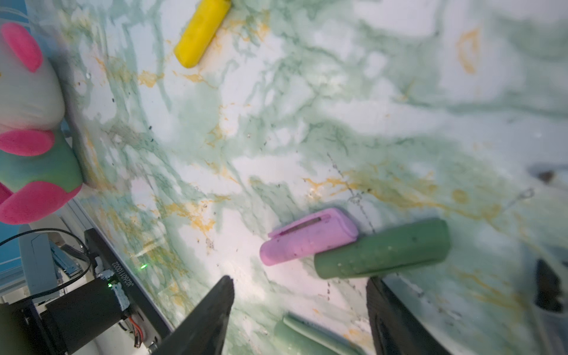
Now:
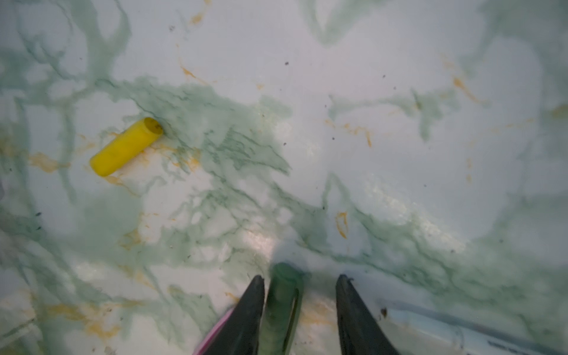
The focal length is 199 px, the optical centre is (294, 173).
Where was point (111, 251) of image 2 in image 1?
[201, 150]
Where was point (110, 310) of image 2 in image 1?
[206, 206]
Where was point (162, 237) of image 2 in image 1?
[240, 128]
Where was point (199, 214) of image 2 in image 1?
[272, 92]
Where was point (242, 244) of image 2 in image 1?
[320, 117]
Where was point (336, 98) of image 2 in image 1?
out of view
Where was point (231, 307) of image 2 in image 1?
[310, 195]
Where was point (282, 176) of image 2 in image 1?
[371, 5]
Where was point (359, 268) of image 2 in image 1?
[498, 118]
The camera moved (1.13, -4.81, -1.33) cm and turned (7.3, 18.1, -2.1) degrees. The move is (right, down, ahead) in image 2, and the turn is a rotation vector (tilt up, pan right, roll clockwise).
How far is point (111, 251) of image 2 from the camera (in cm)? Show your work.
Match in image 1: (201, 150)
Lens distortion: small
Without the rotation = (201, 150) rotated by (-7.3, -18.1, 2.1) degrees = (110, 168)
Disparity in y = 168 - 251 = -83 px
Pixels from centre = 168 - 173 = -5 px
Depth = (focal length * move down - pixels from centre * move ahead) / disparity = (199 * (-4.81) - (-5) * (-1.33)) / (-83) = (-957.19 - 6.65) / (-83) = -963.84 / (-83) = 11.6 cm
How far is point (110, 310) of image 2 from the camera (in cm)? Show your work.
Match in image 1: (206, 206)
Lens distortion: small, but non-square pixels can throw off triangulation
Estimated depth ~ 13.1 cm
